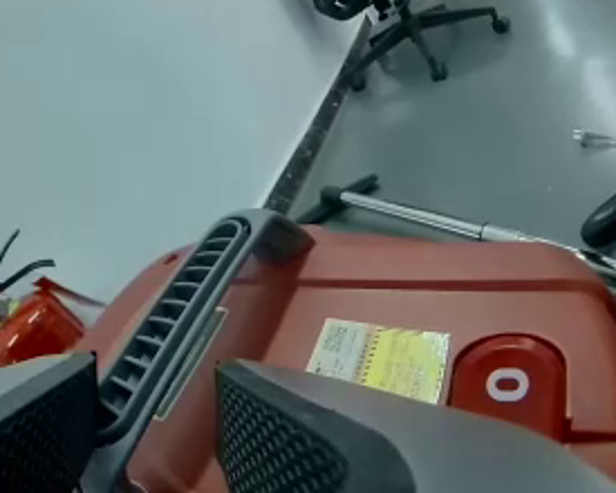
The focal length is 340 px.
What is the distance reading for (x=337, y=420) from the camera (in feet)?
0.276

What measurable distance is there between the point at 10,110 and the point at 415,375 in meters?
0.610

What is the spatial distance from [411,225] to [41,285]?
0.693 m

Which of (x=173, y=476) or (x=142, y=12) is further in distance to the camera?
(x=142, y=12)

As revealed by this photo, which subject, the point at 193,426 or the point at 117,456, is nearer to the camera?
the point at 117,456

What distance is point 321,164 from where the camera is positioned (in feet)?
3.683

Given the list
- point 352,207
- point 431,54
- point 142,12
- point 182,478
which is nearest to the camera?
point 182,478

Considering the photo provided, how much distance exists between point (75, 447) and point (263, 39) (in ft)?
3.820

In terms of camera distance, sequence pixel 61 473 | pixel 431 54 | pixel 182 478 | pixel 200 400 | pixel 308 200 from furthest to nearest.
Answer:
pixel 431 54 → pixel 308 200 → pixel 200 400 → pixel 182 478 → pixel 61 473

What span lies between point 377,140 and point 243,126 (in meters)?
0.440

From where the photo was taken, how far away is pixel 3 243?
36.8 centimetres

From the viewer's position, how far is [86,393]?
0.285 ft

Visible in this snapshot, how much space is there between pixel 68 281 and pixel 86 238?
0.082 meters

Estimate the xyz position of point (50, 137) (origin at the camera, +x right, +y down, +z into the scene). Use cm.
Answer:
(-41.8, -18.0, 43.0)

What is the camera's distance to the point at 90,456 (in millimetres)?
90

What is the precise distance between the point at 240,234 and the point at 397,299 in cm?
6.4

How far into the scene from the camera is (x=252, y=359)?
0.138 m

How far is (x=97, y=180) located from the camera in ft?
1.675

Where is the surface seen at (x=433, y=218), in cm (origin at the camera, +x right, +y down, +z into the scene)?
(22.5, -4.5, 64.6)

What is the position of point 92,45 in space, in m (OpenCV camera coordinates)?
(-0.390, -0.398, 0.491)

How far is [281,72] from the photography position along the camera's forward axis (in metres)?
1.055

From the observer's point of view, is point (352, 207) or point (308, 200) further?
point (308, 200)

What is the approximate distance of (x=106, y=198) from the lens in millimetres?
528
